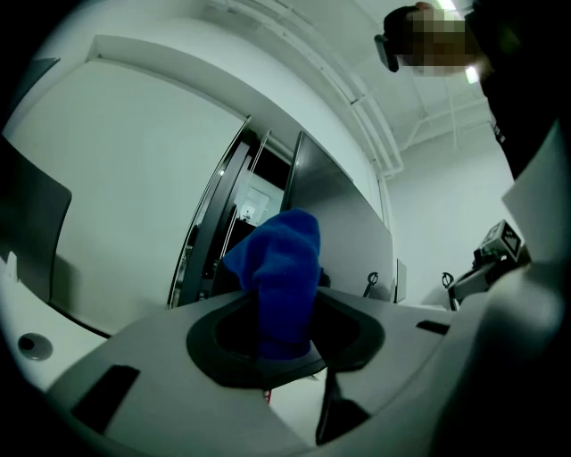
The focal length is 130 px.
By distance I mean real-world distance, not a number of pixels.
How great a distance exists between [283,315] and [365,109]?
2081 millimetres

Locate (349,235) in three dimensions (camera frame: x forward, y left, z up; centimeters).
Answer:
(22.4, -11.6, -1.8)

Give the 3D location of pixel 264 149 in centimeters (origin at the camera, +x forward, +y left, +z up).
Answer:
(73.7, 11.5, 44.9)

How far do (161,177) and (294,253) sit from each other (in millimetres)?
519

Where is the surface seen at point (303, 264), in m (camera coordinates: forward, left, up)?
(0.081, -0.012, -0.025)

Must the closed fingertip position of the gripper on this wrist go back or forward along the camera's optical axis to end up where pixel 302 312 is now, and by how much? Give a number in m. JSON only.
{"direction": "back", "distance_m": 0.036}

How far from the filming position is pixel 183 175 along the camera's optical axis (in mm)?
395

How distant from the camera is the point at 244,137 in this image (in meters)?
0.677

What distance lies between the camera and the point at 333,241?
188mm

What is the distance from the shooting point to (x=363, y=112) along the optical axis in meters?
1.132

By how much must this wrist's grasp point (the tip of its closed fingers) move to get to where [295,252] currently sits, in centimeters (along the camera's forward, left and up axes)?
(-2.5, 0.0, 3.6)

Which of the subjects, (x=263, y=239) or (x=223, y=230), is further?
(x=223, y=230)

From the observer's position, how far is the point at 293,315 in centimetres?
7.3

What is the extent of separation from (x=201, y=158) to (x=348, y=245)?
0.567m

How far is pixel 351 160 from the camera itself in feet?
3.644

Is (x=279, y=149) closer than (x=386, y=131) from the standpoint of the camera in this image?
Yes

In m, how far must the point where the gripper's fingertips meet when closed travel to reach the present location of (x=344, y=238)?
0.141

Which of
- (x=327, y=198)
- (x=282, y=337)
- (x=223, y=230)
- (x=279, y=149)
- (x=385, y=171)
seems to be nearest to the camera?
(x=282, y=337)

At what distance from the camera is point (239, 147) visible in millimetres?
650

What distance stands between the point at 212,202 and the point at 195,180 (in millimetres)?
126

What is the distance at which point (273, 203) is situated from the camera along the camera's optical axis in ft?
2.648

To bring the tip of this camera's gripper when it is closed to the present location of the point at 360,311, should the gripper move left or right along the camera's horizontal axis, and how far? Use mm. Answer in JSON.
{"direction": "right", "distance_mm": 28}

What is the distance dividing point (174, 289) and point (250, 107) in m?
0.897

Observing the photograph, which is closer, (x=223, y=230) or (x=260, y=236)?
(x=260, y=236)

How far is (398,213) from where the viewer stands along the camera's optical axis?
5.498ft

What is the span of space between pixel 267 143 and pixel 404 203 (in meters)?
2.148

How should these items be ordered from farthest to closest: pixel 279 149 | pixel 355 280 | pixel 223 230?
pixel 279 149 > pixel 223 230 > pixel 355 280
